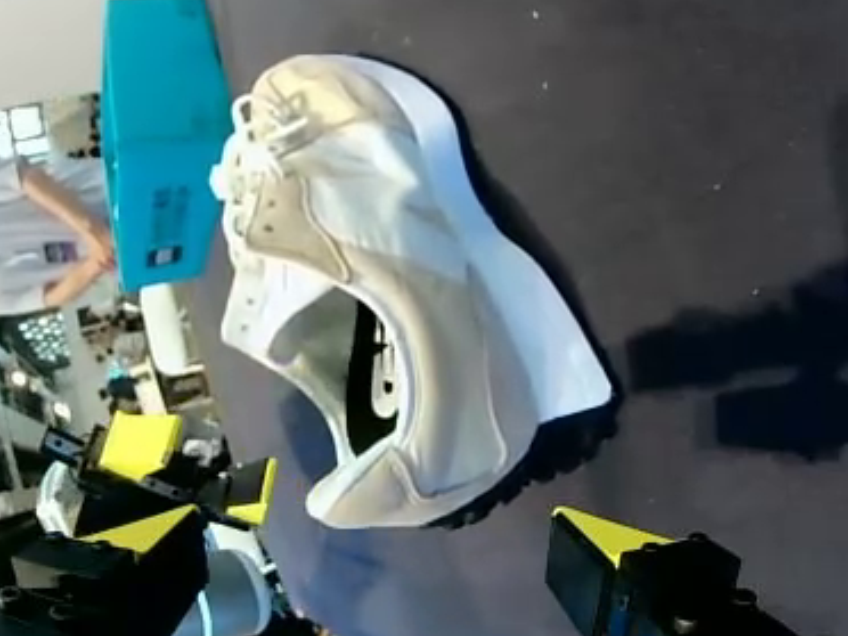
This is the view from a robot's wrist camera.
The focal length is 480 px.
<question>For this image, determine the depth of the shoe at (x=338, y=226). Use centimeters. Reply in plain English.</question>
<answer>Seen from the camera, the shoe at (x=338, y=226) lies at a depth of 17.5 centimeters.</answer>
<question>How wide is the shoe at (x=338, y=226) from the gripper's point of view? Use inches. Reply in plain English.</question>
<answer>Edge to edge, the shoe at (x=338, y=226) spans 4.1 inches.</answer>
